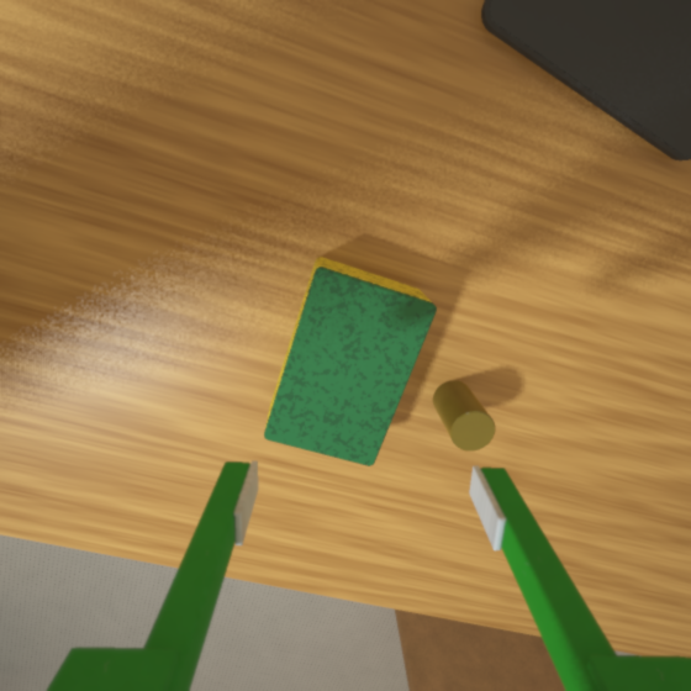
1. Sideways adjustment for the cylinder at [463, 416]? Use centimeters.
right by 5.9cm
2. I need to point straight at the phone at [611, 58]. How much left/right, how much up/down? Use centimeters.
right by 12.7cm, up by 15.2cm
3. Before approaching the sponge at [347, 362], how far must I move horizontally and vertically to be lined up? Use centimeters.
left by 0.5cm, up by 0.4cm
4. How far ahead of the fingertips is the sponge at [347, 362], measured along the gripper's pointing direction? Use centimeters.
9.7cm
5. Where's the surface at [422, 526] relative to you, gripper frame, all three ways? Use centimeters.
right by 5.0cm, down by 13.7cm, forward by 14.2cm
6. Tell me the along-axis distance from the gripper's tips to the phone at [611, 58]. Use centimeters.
13.2cm
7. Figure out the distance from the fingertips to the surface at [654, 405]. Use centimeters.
25.3cm
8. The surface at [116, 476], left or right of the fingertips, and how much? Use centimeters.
left by 15.5cm
